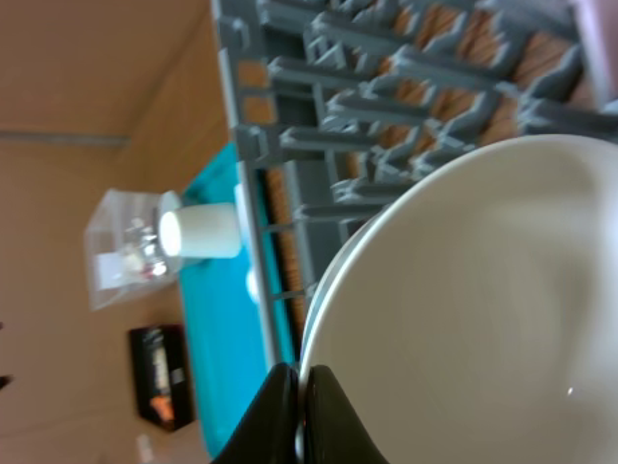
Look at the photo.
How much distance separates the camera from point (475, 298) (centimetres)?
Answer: ~13.1 cm.
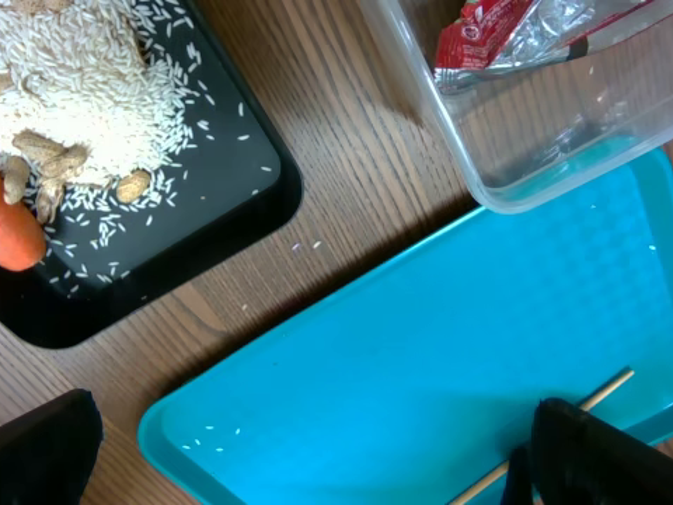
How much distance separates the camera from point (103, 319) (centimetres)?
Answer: ~27.5 cm.
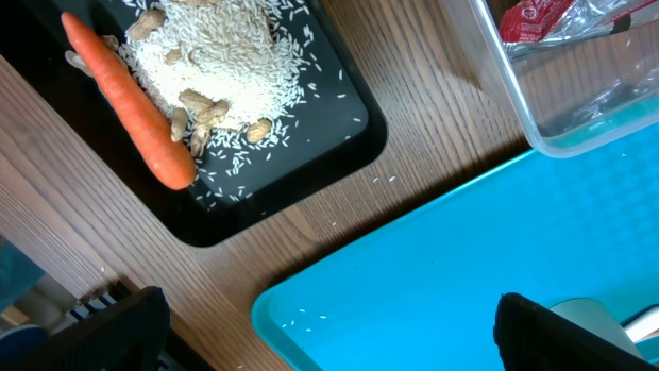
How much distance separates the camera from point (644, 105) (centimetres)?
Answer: ~18.1 cm.
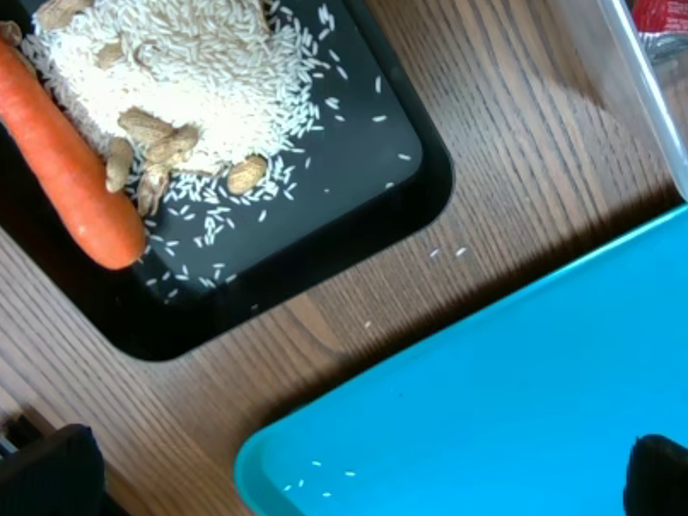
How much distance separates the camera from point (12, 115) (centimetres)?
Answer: ~24.6 cm.
